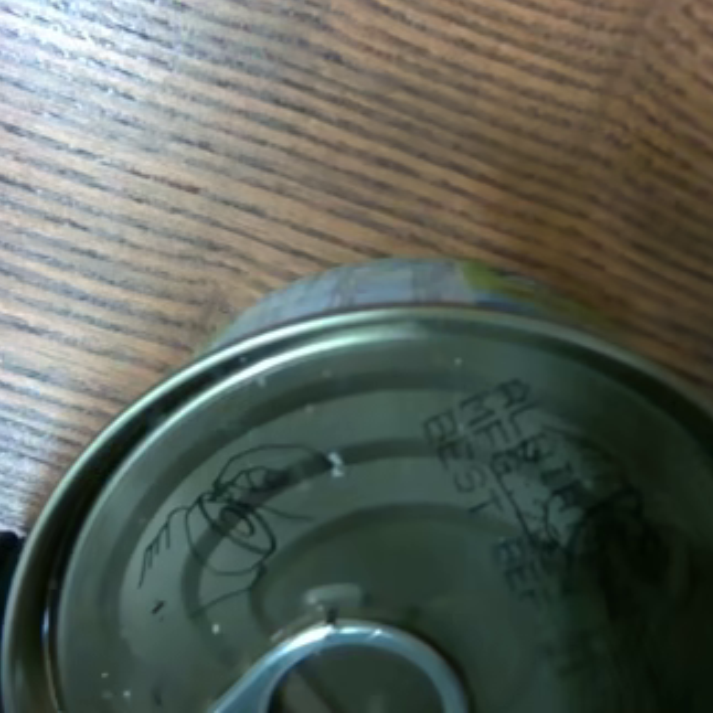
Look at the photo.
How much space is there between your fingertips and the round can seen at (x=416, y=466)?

~32 millimeters

